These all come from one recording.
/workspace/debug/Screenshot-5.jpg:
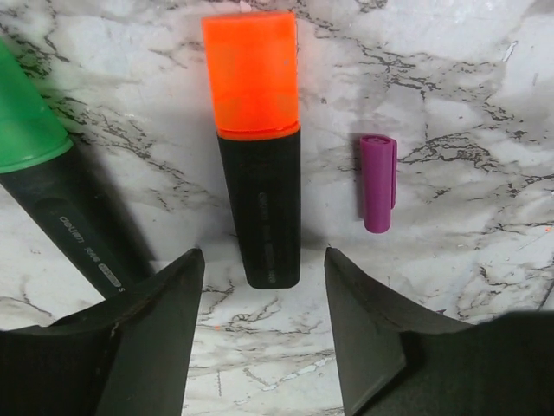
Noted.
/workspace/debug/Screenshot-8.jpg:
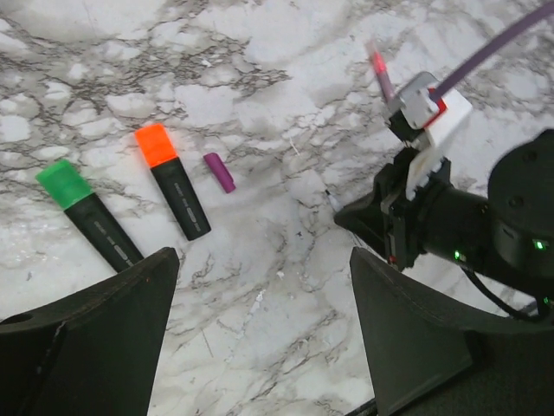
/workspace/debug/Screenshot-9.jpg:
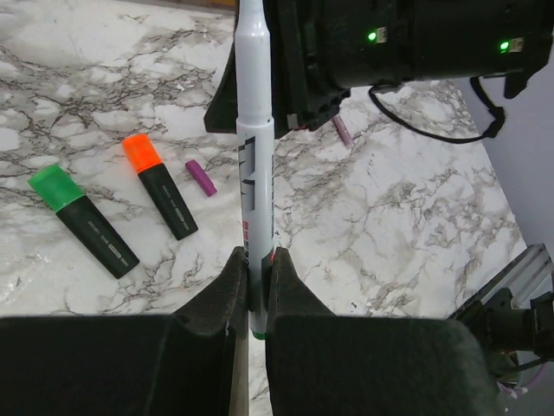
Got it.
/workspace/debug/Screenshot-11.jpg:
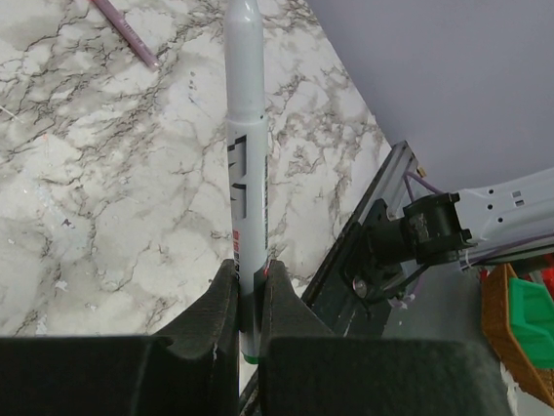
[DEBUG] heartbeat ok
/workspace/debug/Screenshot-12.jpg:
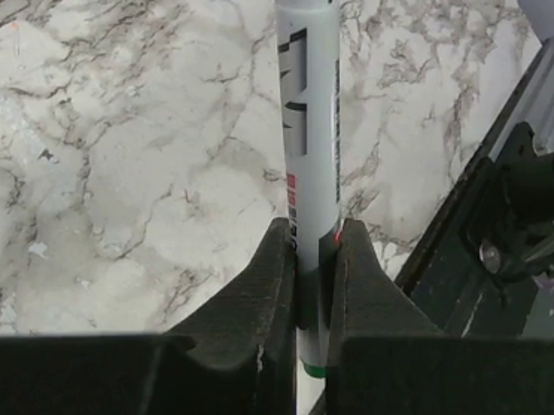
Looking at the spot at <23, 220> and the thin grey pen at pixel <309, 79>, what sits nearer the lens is the thin grey pen at pixel <309, 79>.
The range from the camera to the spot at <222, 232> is 35.6 centimeters.
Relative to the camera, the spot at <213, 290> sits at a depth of 34.5 centimeters.
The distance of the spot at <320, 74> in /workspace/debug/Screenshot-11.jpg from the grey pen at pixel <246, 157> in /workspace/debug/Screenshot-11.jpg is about 60.3 centimeters.
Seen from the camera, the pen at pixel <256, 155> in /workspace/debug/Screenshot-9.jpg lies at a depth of 9.0 centimeters.
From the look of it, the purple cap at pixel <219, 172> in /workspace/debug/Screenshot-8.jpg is 32.1 centimeters from the camera.
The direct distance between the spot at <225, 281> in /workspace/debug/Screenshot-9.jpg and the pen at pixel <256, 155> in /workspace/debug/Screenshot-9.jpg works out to 4.0 centimeters.
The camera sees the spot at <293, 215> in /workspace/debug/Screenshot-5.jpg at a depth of 12.7 centimeters.
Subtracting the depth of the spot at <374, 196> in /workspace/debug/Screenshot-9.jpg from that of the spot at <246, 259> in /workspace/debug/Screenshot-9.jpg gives -37.2 centimeters.
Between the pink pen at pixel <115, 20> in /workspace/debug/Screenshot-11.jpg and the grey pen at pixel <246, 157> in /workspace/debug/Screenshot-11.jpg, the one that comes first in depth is the grey pen.
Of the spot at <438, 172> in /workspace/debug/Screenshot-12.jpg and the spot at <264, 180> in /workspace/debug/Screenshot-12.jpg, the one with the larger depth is the spot at <438, 172> in /workspace/debug/Screenshot-12.jpg.
